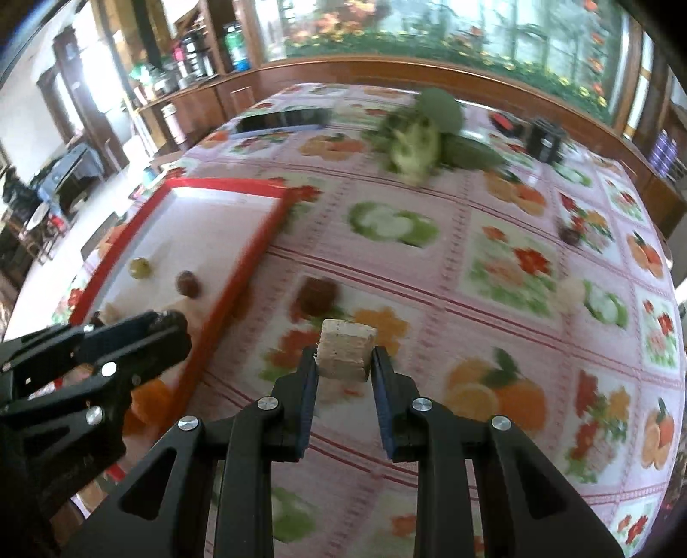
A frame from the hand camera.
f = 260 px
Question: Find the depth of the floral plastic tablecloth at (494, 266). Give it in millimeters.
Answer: 198

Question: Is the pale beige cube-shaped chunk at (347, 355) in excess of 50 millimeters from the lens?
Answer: Yes

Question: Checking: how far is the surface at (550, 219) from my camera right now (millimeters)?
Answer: 224

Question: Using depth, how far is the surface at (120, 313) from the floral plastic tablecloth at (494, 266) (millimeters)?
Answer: 365

